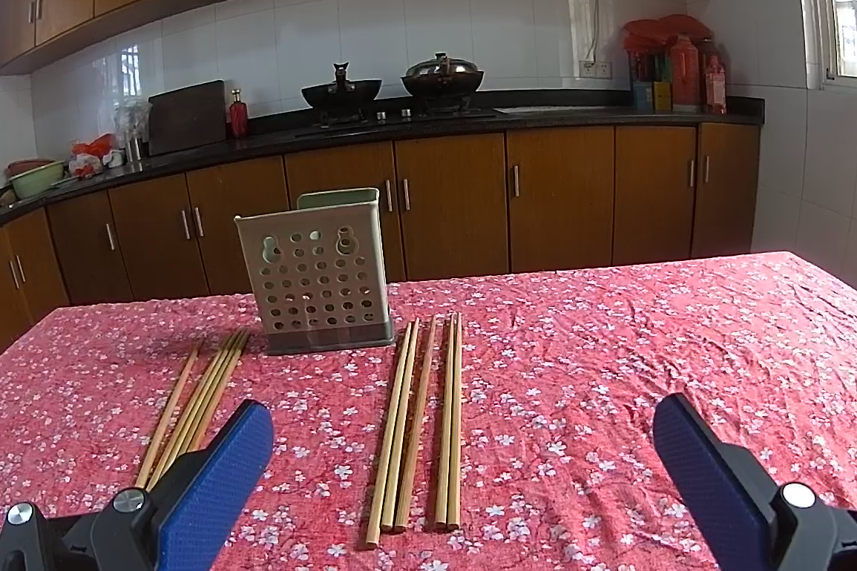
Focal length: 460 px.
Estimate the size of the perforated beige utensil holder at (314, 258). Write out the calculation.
Actual size ≈ 15.7 cm
Edge pixels: (305, 194), (322, 350)
Size in pixels = sqrt((322 - 305)^2 + (350 - 194)^2) = 157 px
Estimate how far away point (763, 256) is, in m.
0.613
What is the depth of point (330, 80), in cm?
188.2
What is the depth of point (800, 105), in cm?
138.3
